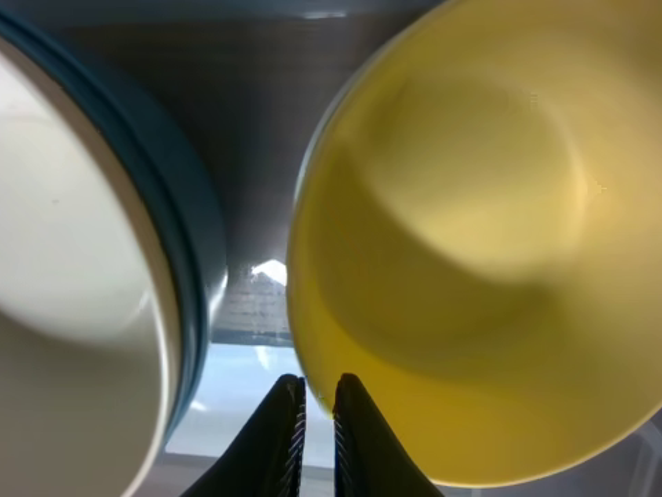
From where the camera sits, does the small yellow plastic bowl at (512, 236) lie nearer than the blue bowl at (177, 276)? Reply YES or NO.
NO

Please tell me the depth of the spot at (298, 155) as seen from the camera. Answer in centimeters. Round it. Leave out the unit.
18

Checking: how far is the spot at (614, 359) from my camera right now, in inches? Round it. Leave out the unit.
5

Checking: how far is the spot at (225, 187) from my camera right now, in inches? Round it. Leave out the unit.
7

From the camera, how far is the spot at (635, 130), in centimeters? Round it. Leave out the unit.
13

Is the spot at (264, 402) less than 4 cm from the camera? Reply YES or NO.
NO

